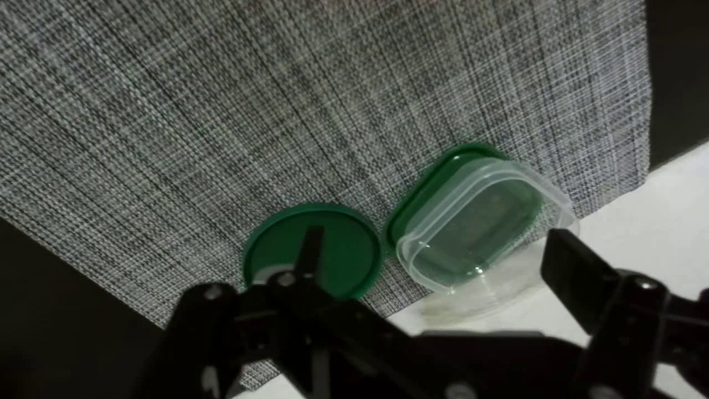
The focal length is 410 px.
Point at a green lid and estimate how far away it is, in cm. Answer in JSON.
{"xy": [350, 255], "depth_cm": 25.8}
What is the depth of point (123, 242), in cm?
22.1
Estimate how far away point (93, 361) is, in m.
0.26
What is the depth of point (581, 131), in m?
0.25
